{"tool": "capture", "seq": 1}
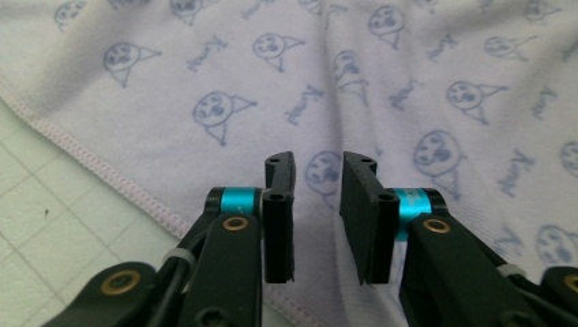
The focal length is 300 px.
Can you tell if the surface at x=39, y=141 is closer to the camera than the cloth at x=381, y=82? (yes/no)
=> Yes
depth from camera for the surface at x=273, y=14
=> Roughly 18 cm from the viewpoint.
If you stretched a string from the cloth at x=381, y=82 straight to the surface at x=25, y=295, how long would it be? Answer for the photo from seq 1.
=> Around 17 cm, point to point.
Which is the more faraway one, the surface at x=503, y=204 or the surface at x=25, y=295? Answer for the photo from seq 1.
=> The more distant is the surface at x=503, y=204.
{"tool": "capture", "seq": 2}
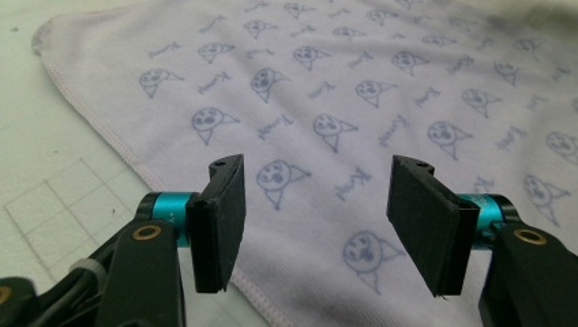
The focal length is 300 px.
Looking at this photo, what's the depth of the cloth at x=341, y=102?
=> About 20 cm.
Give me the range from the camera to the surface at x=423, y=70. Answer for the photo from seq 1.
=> 16 cm or so.
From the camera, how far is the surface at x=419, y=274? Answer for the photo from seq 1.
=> Approximately 7 cm.
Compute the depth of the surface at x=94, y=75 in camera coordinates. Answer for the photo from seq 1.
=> That's 15 cm.
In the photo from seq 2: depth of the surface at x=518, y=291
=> It's about 6 cm away.
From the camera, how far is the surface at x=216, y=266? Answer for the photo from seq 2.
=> I'd estimate 7 cm.
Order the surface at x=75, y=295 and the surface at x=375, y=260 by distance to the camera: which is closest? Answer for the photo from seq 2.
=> It's the surface at x=75, y=295.
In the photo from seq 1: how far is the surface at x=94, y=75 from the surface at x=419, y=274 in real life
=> Around 16 cm.
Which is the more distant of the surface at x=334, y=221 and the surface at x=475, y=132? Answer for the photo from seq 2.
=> The surface at x=475, y=132 lies farther out.
